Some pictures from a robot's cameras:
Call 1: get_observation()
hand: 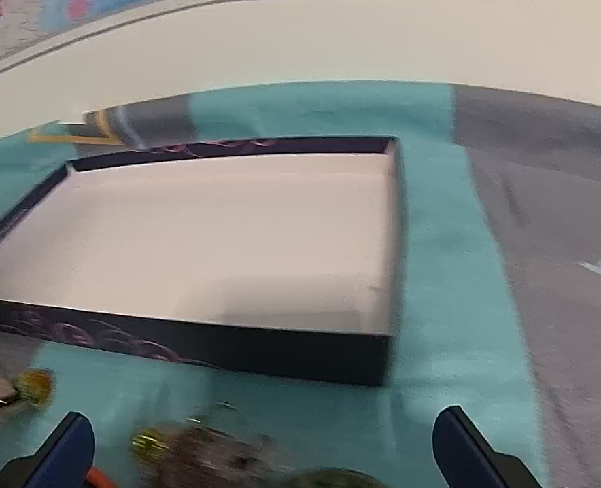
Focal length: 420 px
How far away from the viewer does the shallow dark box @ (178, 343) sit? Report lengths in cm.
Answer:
17.0
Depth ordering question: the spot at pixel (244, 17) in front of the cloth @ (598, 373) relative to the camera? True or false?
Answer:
False.
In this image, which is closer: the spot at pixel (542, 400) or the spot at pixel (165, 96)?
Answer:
spot at pixel (542, 400)
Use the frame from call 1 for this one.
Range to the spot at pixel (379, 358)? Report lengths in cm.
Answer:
15.0
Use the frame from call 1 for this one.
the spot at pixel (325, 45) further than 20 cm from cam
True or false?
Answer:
True.
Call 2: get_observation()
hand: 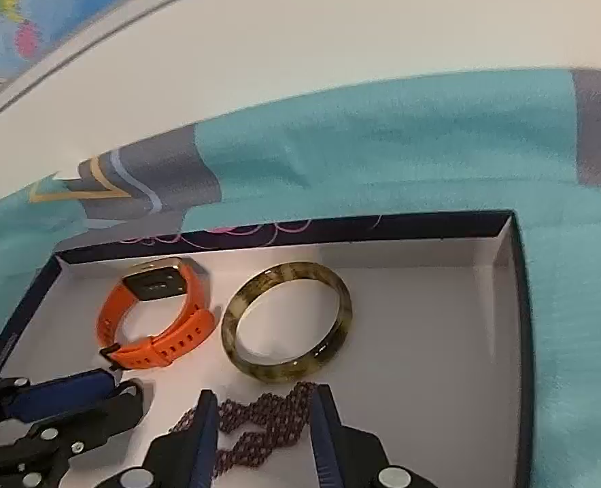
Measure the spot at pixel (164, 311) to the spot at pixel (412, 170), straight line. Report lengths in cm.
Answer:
17.2
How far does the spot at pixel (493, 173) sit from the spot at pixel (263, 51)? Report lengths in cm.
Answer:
16.2
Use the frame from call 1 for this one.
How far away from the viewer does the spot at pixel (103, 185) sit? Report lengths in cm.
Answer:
34.9
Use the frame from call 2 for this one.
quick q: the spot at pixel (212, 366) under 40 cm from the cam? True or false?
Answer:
True.
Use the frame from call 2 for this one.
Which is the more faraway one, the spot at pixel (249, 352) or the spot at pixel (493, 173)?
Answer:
spot at pixel (493, 173)
